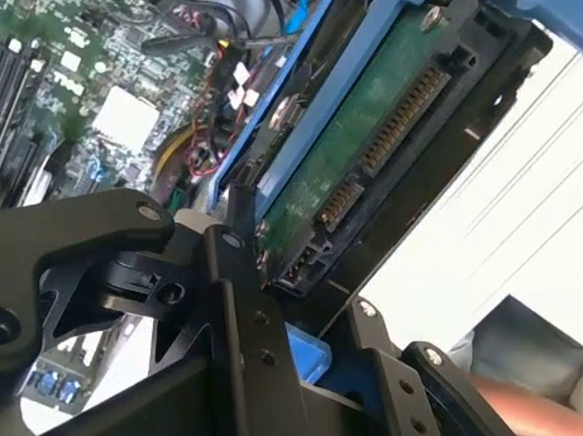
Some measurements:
camera to point x=42, y=61 distance pls Answer: That's 41.8 centimeters.
Range to point x=208, y=386? Answer: Maybe 7.9 centimeters.
What's the camera's distance to point x=143, y=207? Answer: The camera is 10.9 centimeters from point x=143, y=207.
In this image, is point x=511, y=41 over 24 centimeters away from the camera? Answer yes or no. Answer: no
Which is nearest the camera out of point x=429, y=14 and point x=312, y=80? Answer: The closer one is point x=429, y=14.
In this picture, how far from the camera is point x=71, y=422? Answer: Around 6.3 centimeters.
